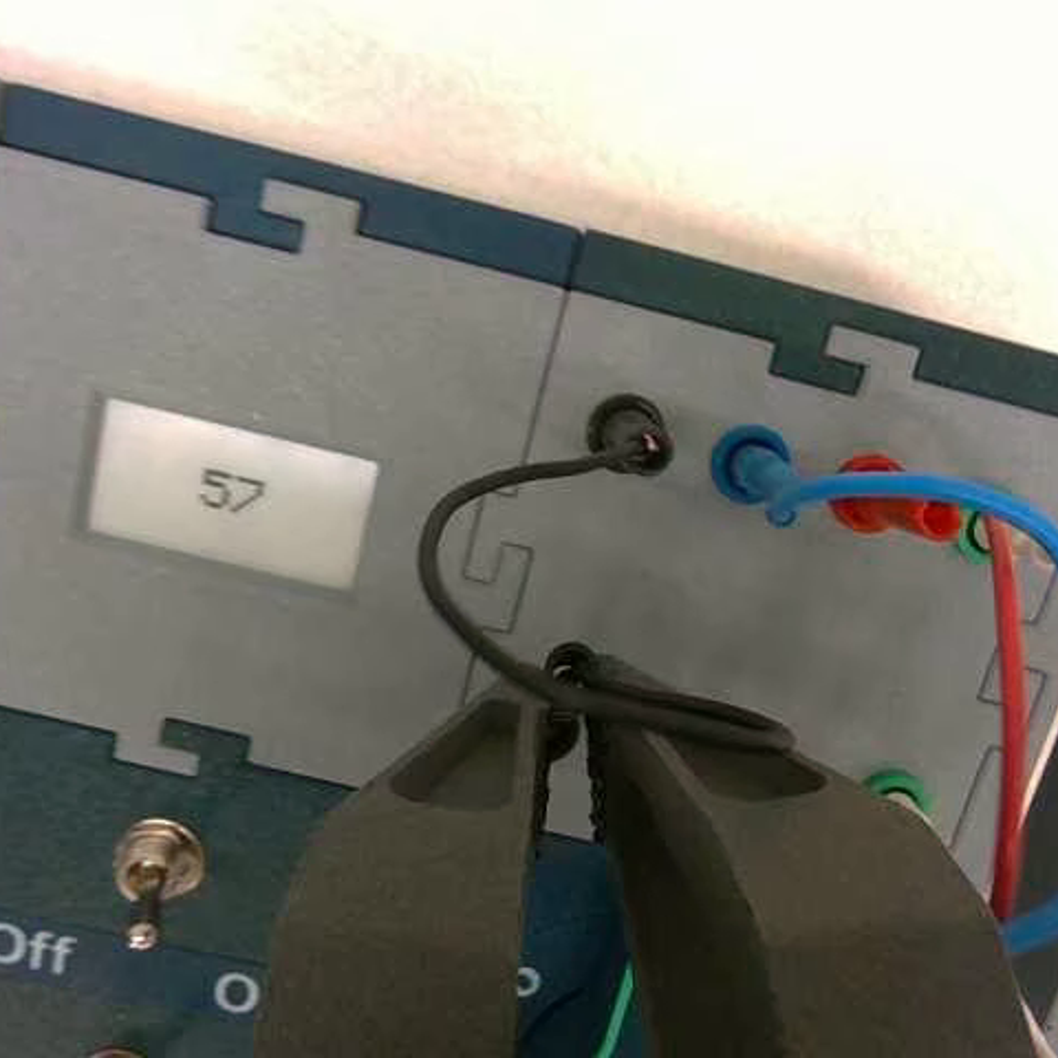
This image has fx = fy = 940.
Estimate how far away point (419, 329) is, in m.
0.16
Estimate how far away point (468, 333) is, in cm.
16.2
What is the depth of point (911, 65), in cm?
16.3
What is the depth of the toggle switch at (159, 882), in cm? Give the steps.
Real size ~ 1.5 cm
Edge pixels: (119, 889), (204, 875)
Apparent size = sqrt((204 - 119)**2 + (889 - 875)**2) = 86 px
Distance from the camera = focal length * real size / apparent size = 940 * 1.5 / 86 = 16.4 cm
